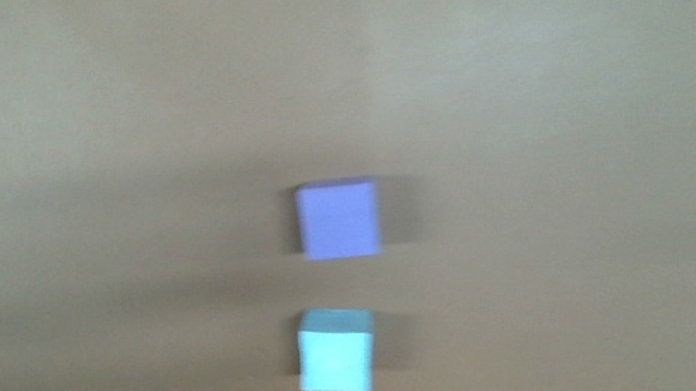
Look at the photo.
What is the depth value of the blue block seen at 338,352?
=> Roughly 19.7in.
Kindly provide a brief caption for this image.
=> Two coloured blocks on a plain surface
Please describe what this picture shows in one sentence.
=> The picture shows a slightly blurred view of a purplish-blue block and a light cyan block, the latter cut off by the bottom edge, resting on a plain brownish-grey surface.
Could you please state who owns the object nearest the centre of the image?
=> The photo does not show its owner.
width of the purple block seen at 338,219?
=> Close to 2.5in.
